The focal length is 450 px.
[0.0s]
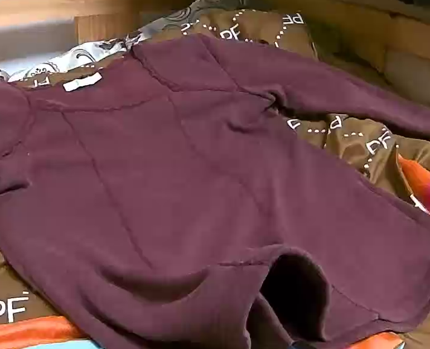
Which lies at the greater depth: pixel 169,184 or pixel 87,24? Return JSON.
{"value": "pixel 87,24"}
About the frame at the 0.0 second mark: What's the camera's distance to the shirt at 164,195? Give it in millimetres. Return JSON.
{"value_mm": 427}
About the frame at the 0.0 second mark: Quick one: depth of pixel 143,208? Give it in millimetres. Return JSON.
{"value_mm": 406}
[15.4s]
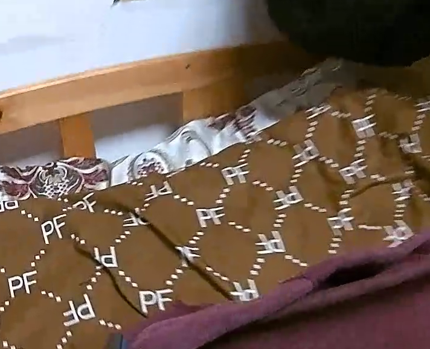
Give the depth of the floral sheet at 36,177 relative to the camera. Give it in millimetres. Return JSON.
{"value_mm": 559}
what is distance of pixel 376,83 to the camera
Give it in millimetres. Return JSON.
{"value_mm": 622}
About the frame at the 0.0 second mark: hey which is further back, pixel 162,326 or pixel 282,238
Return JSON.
{"value": "pixel 282,238"}
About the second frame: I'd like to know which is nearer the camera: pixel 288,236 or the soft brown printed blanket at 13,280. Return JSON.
{"value": "soft brown printed blanket at 13,280"}
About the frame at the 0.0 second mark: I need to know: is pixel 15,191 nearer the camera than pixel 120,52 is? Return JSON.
{"value": true}
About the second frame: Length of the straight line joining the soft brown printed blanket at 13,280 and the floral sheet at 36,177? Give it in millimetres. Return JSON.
{"value_mm": 175}
